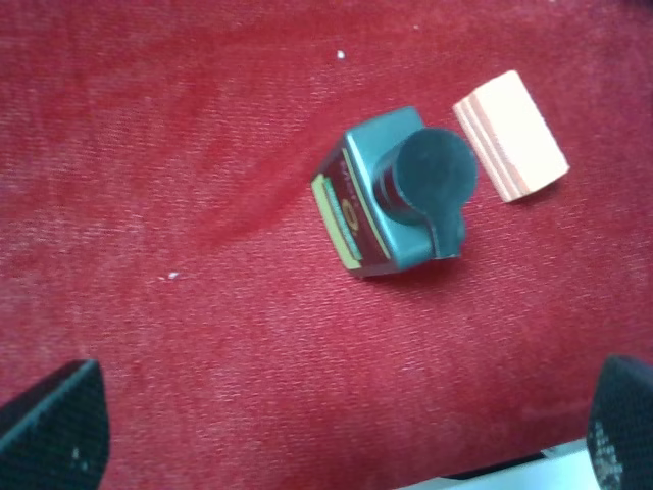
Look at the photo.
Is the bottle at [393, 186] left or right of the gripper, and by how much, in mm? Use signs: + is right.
19
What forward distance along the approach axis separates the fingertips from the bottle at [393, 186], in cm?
10.8
